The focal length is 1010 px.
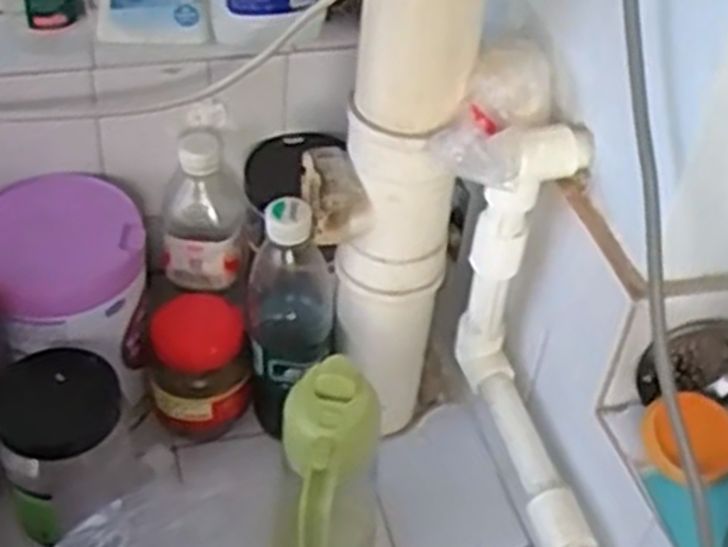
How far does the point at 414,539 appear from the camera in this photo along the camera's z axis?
0.778m

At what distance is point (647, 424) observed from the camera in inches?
24.29

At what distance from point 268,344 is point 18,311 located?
0.182 metres

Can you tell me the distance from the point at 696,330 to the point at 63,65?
0.478m

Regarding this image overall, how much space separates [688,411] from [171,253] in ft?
1.330

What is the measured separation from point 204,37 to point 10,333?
260 mm

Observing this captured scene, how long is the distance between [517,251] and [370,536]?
23.6 cm

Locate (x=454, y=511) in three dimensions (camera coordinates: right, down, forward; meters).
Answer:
(0.071, 0.186, 0.801)

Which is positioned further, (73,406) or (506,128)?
(73,406)

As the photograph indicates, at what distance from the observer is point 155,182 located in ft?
2.680

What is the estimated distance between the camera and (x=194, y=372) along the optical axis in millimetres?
763

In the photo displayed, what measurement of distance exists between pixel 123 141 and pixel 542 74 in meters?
0.323

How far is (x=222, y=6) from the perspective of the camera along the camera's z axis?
73.7 cm

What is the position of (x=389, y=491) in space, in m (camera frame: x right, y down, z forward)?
(0.019, 0.172, 0.803)

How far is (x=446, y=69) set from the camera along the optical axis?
610 millimetres

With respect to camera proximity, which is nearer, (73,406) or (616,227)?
(616,227)

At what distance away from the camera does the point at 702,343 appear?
61.2cm

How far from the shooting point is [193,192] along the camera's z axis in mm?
770

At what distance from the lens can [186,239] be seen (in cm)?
78.4

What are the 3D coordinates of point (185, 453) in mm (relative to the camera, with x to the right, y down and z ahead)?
(-146, 146, 819)
